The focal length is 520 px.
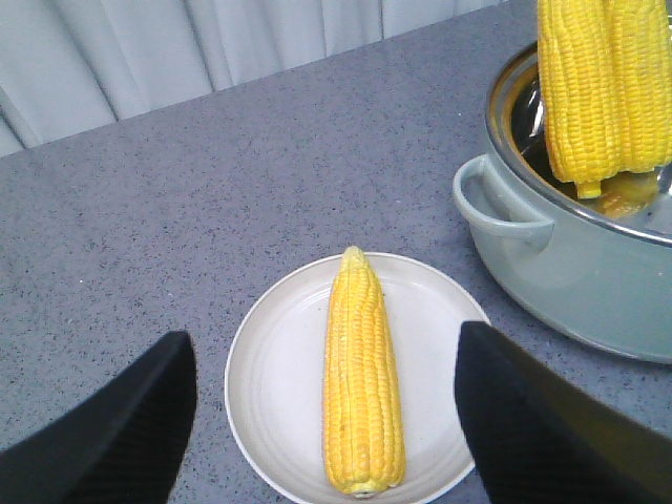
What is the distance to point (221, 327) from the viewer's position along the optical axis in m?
0.442

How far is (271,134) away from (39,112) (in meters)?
0.288

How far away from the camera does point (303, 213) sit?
1.700 feet

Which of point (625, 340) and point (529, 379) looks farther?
point (625, 340)

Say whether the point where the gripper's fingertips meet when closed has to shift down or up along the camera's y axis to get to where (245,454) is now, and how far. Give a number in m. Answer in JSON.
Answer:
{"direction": "down", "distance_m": 0.116}

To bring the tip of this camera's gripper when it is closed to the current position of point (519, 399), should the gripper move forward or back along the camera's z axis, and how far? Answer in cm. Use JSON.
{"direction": "back", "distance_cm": 3.4}

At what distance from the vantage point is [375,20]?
0.704 metres

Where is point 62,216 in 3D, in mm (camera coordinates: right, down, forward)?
(-285, -13, 569)

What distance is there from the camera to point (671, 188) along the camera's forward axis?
431mm

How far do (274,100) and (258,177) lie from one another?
0.471 feet

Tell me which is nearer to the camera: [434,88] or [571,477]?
[571,477]

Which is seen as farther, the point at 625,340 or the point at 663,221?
the point at 663,221

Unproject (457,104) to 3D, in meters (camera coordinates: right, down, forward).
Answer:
(0.153, -0.143, 0.599)

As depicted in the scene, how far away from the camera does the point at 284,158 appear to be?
22.88 inches

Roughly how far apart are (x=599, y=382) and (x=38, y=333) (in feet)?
1.510

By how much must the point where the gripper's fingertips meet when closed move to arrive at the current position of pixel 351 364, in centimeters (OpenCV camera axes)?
(1.8, 6.0, 22.3)

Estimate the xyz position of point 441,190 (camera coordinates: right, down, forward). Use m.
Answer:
(0.116, -0.038, 0.510)

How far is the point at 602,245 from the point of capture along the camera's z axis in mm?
297

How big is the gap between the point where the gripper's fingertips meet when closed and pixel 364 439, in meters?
0.216

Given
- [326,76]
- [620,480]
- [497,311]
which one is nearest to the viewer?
[620,480]

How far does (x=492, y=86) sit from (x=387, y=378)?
8.81 inches

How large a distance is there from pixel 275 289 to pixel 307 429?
11.3 centimetres

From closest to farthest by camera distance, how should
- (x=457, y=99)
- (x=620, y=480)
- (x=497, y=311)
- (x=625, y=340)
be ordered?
(x=620, y=480)
(x=625, y=340)
(x=497, y=311)
(x=457, y=99)

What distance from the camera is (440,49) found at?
2.233 ft

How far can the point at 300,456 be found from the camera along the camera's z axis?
1.155 ft

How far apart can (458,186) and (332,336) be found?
135 millimetres

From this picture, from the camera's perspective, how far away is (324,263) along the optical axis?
43.7 cm
